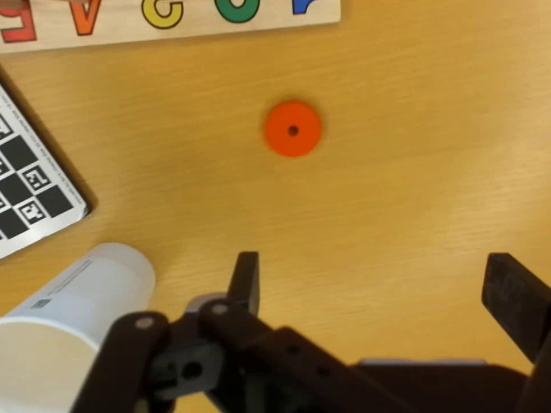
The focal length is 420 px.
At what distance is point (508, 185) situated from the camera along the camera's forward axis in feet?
0.952

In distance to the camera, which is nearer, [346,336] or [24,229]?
[24,229]

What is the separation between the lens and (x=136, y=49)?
27.2cm

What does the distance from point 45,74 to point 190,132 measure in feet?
0.327

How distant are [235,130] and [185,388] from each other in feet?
0.663

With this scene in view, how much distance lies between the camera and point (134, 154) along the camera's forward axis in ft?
0.991

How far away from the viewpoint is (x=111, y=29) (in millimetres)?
257

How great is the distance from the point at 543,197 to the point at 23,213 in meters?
0.374

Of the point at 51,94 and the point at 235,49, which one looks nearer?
the point at 235,49

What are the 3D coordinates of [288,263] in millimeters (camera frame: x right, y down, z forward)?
(10, 44, 330)

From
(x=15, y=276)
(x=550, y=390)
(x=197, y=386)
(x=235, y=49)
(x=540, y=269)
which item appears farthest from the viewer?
(x=15, y=276)

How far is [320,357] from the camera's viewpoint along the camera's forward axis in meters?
0.088

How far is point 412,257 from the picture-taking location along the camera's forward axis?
320 millimetres

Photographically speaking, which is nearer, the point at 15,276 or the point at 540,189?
the point at 540,189

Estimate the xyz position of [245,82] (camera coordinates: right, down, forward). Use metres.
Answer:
(-0.019, -0.081, 0.275)

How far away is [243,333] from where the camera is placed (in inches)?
4.07

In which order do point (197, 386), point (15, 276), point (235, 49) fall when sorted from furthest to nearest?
point (15, 276) > point (235, 49) > point (197, 386)

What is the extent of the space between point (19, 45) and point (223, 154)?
0.456 feet

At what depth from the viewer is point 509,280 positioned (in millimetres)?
137

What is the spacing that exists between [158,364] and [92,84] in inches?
9.31

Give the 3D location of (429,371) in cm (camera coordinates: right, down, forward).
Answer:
(3.4, 3.7, 9.2)

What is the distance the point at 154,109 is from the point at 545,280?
31.8 centimetres

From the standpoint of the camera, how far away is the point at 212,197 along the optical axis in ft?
1.021
